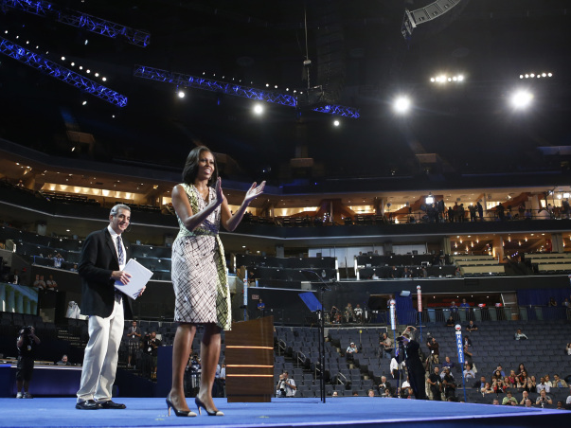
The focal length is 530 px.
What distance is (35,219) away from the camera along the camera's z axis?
2977 cm

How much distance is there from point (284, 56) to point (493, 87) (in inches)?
561

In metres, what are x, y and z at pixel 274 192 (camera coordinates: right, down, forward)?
(-0.78, -1.46, 36.53)

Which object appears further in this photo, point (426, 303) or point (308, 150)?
point (308, 150)

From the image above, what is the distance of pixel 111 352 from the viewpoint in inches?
180

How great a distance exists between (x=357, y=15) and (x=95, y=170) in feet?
59.8

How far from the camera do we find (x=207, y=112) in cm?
3773

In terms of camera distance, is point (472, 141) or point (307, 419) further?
point (472, 141)

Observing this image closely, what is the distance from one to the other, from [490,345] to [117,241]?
67.3 ft

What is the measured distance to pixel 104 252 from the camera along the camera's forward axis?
14.7ft

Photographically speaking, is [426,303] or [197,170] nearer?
[197,170]

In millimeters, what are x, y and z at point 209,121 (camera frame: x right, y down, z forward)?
(-5457, -6651, 38507)

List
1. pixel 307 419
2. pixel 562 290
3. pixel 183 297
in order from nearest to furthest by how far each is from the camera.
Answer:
pixel 307 419 → pixel 183 297 → pixel 562 290

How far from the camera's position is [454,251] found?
36.8 meters

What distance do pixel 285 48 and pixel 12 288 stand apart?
76.3 feet

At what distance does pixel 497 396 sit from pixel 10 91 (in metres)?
30.9

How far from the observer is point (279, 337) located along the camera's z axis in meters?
21.0

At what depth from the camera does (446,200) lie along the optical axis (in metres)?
38.9

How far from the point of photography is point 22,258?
21687 millimetres

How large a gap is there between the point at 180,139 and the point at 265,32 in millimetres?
9648

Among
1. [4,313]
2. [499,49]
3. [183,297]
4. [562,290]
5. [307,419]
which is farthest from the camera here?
[499,49]

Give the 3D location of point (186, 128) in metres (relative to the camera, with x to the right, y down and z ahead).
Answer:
(-7.13, -6.14, 38.31)

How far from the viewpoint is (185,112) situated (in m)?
37.5
